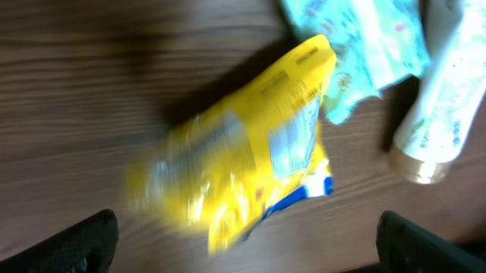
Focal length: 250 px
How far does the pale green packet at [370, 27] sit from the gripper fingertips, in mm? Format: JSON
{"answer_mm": 126}

